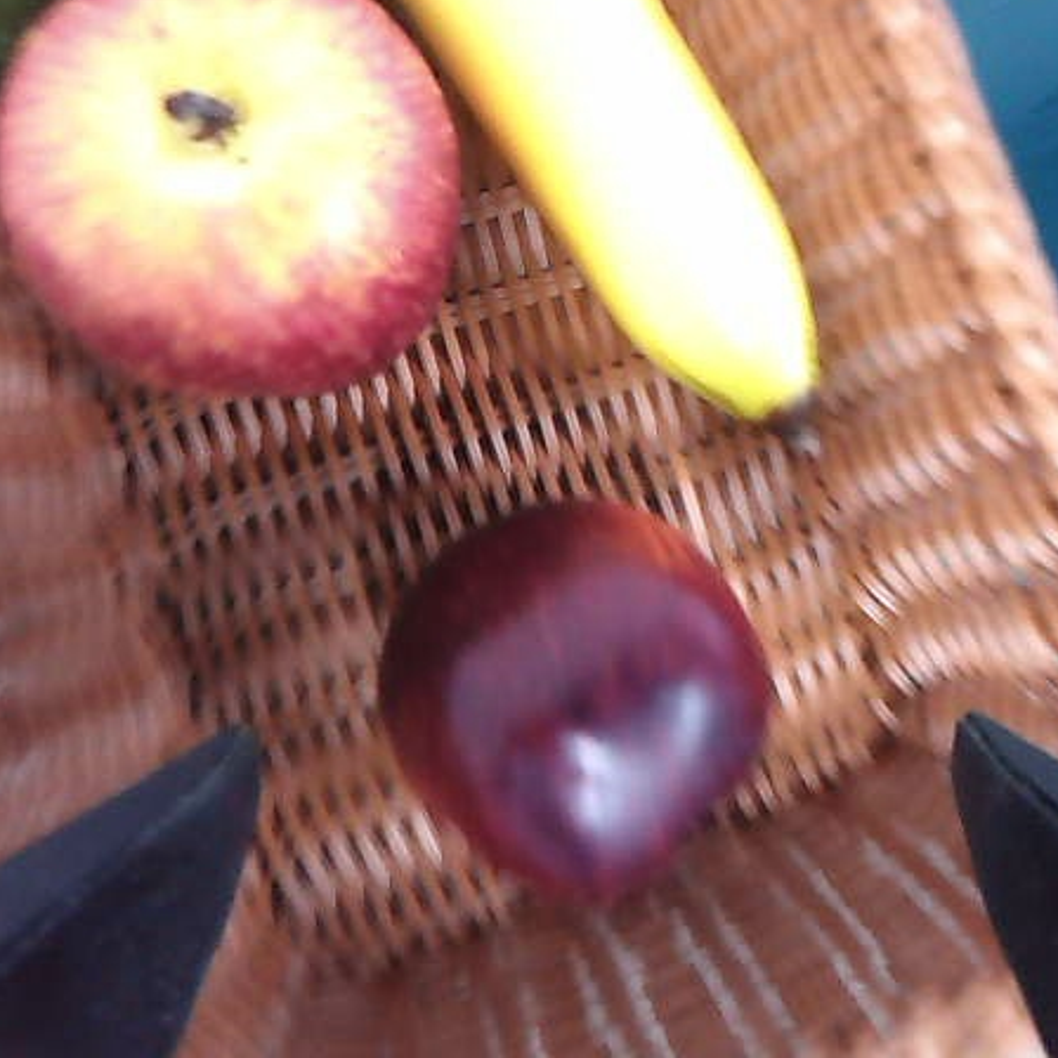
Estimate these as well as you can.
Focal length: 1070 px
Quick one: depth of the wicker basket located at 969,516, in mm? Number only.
192
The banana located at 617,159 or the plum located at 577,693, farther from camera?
banana
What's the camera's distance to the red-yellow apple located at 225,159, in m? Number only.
0.149
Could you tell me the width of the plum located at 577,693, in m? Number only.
0.060
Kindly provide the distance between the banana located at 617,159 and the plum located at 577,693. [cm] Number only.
9.2
